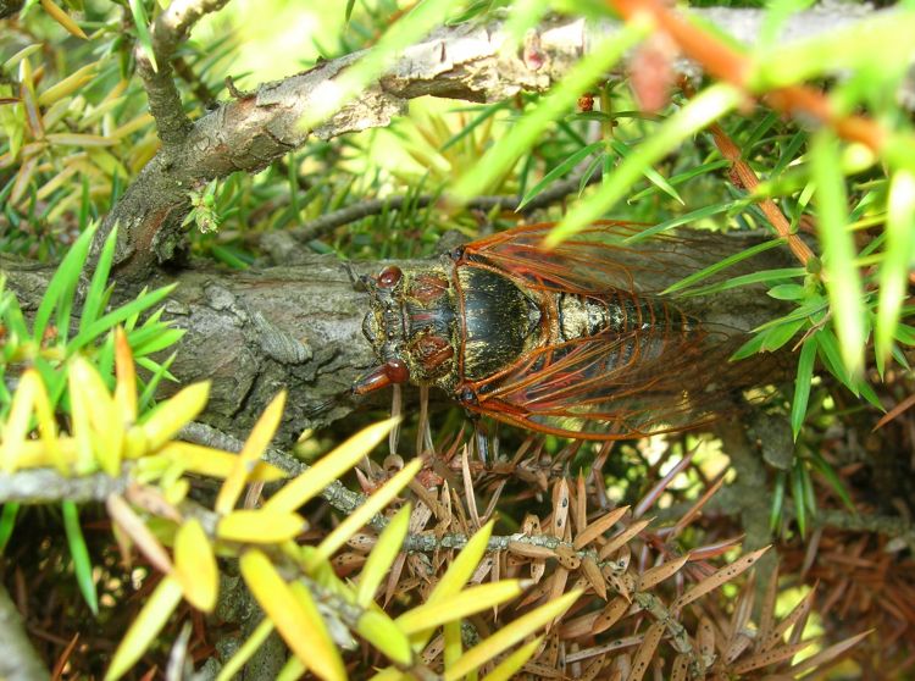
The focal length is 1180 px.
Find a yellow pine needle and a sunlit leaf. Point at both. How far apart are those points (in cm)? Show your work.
Yellow pine needle: at (459, 605), depth ≈ 8.9 cm
Sunlit leaf: at (839, 250), depth ≈ 7.3 cm
Difference across the image ≈ 3.5 cm
Depth difference = 8.9 − 7.3 = 1.6 cm
Distance = √(difference across the image² + depth difference²) = √(3.5² + 1.6²) = 3.8 cm
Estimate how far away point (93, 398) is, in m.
0.085
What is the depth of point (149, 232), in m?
0.129
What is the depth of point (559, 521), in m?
0.115
